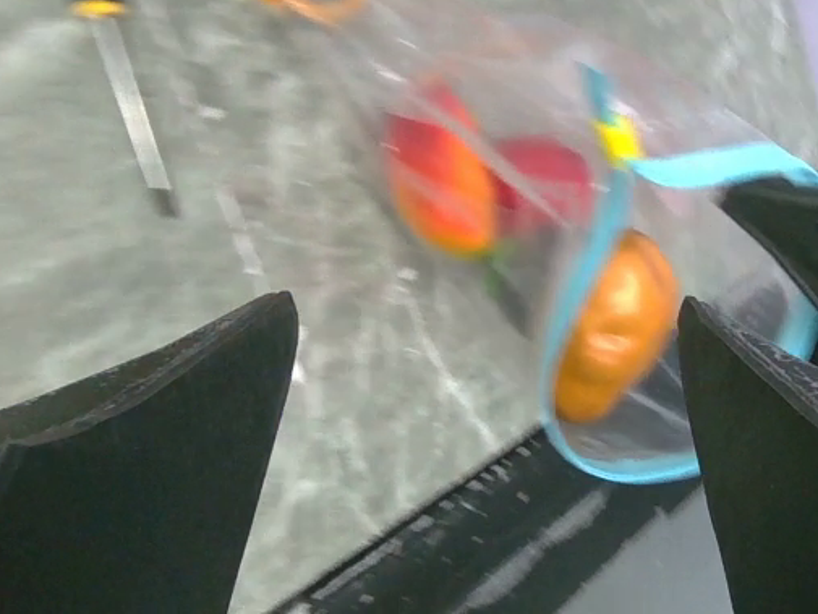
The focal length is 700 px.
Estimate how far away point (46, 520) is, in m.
0.070
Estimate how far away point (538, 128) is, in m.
0.338
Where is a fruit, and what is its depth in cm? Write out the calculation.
Pixel: (619, 337)
Edge pixels: (576, 422), (660, 254)
Apparent size = sqrt((660 - 576)^2 + (422 - 254)^2) = 188 px
Physical size ≈ 8.1 cm
Distance from the camera = focal length * physical size / apparent size = 700 * 8.1 / 188 = 30.2 cm
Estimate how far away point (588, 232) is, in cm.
21.7
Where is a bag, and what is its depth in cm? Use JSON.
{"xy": [548, 159], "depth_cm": 33.6}
